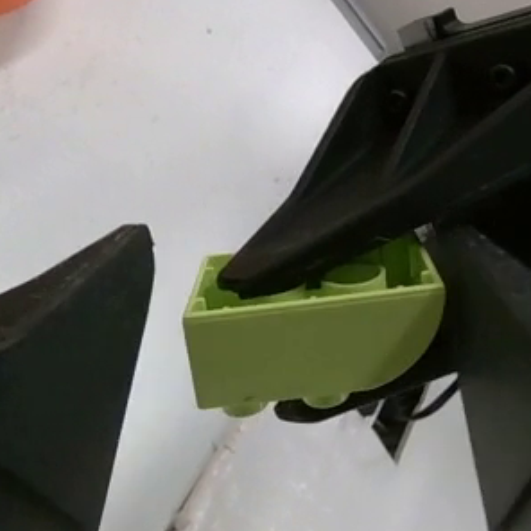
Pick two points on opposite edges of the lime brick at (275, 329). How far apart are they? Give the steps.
True size ≈ 4.8 cm
Opposite edges: (186, 339), (441, 313)
Apparent size = √((441 − 186)² + (339 − 313)²) = 256 px
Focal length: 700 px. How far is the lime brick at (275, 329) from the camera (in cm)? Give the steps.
Depth = focal length × true size ÷ apparent size = 700 × 4.8 ÷ 256 = 13.1 cm
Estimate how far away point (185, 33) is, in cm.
54.3
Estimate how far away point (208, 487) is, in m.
0.407
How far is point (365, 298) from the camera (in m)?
0.130
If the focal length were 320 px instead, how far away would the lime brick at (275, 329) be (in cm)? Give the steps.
Depth = focal length × true size ÷ apparent size = 320 × 4.8 ÷ 256 = 6.0 cm
